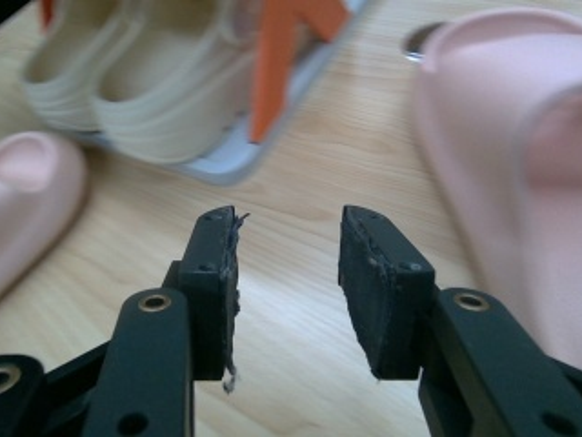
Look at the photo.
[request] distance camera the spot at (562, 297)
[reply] Around 17.8 centimeters
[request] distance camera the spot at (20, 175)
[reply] Around 25.1 centimeters
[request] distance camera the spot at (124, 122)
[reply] Around 22.8 centimeters
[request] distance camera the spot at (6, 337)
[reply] Around 22.7 centimeters
